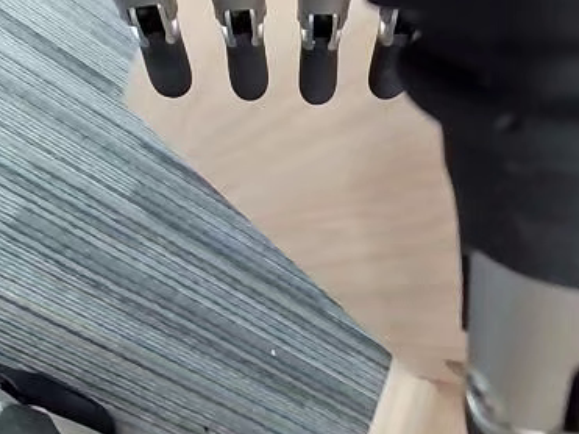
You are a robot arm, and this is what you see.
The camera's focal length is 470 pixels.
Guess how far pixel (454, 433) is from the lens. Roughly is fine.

The camera is separated from pixel (454, 433) by 53 centimetres.

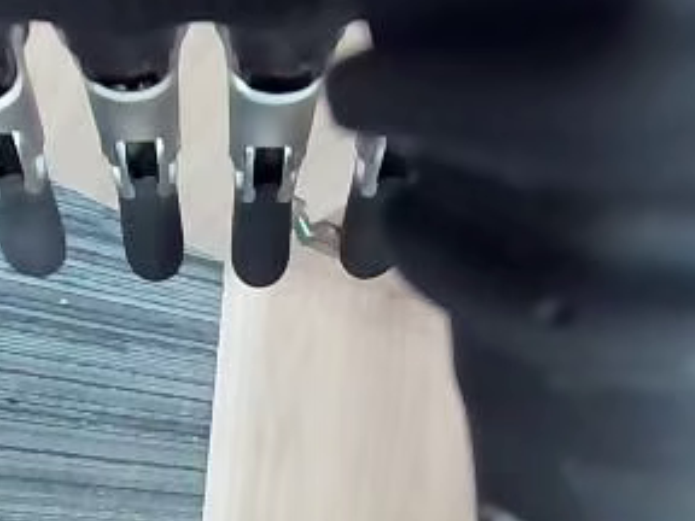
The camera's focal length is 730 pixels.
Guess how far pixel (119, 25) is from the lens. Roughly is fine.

The camera is separated from pixel (119, 25) by 7 centimetres.

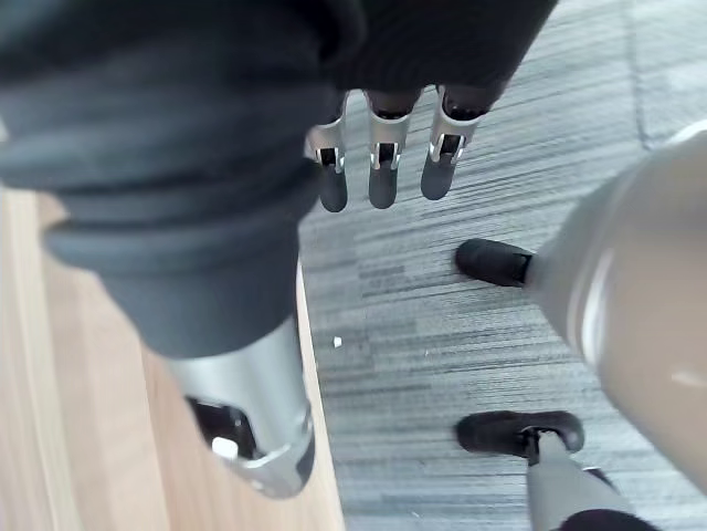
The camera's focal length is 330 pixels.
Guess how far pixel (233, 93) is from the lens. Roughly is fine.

The camera is separated from pixel (233, 93) by 4 centimetres.

